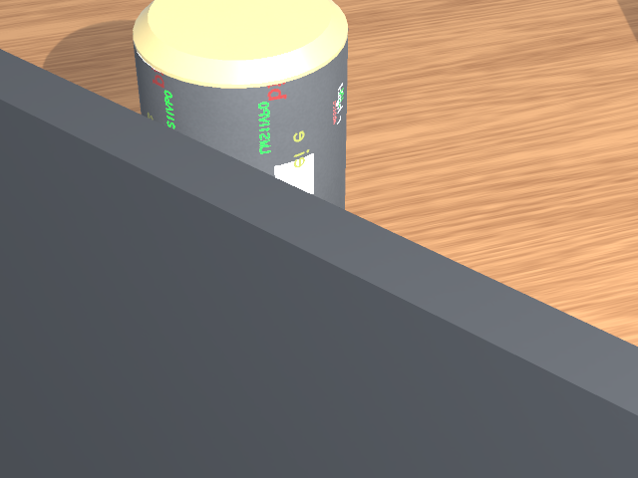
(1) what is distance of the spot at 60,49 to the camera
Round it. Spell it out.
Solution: Fifty-four centimetres
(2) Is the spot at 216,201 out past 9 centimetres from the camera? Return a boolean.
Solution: True
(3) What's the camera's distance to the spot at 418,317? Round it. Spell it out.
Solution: Sixteen centimetres
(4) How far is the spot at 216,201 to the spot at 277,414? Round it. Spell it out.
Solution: Four centimetres
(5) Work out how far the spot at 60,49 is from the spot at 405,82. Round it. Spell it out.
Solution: Sixteen centimetres
